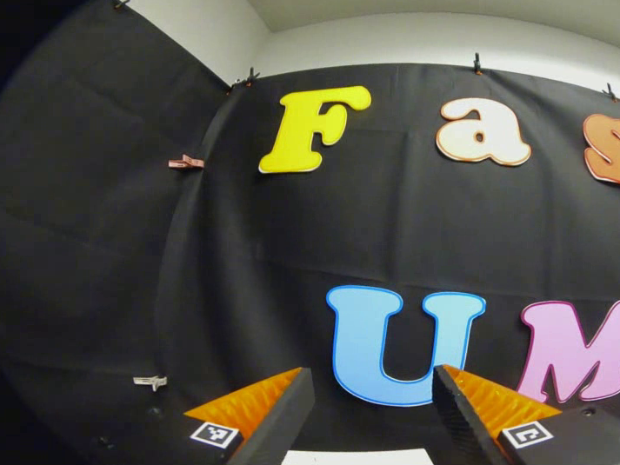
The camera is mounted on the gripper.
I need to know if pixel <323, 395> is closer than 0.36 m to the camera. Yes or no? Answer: no
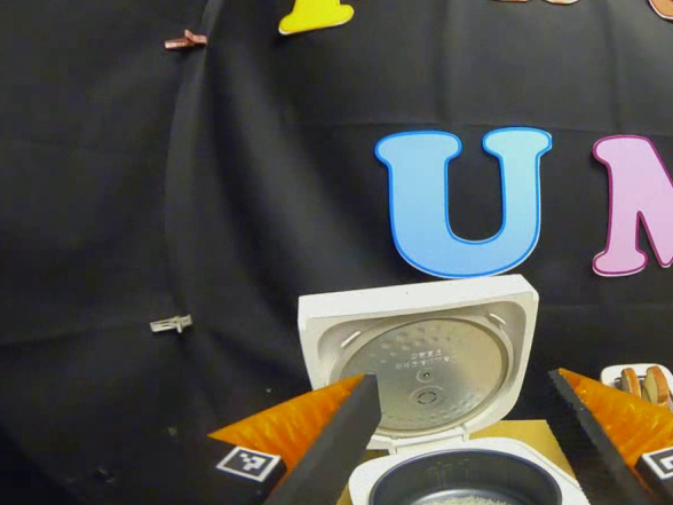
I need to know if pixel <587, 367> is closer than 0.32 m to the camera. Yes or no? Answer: no
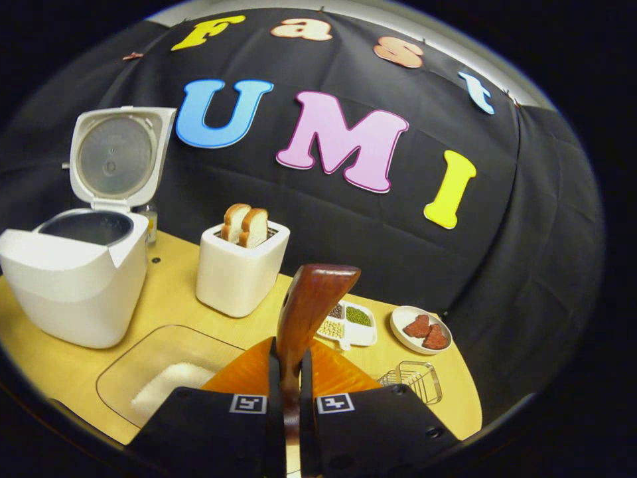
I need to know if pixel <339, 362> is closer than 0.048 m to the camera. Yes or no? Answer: no
